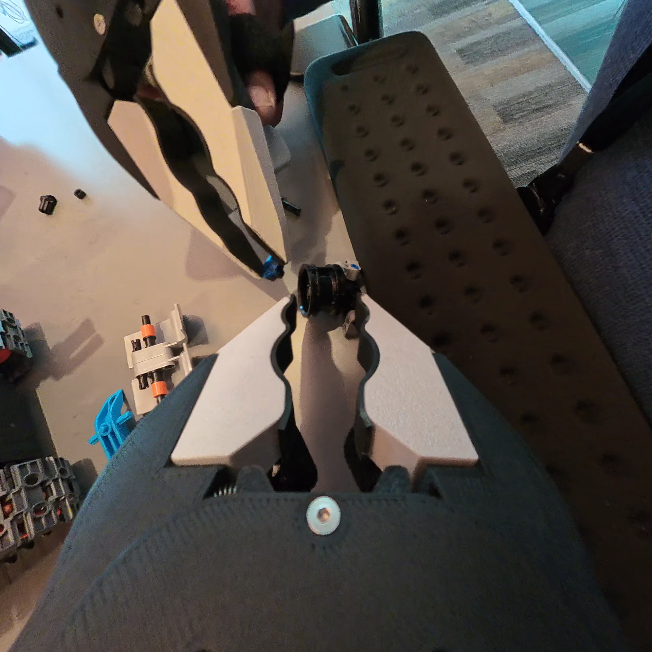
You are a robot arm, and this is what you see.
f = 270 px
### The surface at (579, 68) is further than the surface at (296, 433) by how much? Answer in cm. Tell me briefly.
By about 129.4 cm.

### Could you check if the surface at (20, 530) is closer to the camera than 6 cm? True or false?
False.

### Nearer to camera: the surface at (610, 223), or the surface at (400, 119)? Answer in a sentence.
The surface at (610, 223) is nearer.

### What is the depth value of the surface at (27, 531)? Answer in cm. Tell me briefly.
About 12.8 cm from the camera.

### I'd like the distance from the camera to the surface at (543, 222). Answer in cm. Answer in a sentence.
The surface at (543, 222) sits about 14.9 cm away.

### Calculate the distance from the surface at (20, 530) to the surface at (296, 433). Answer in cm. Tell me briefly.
Estimated: 13.8 cm.

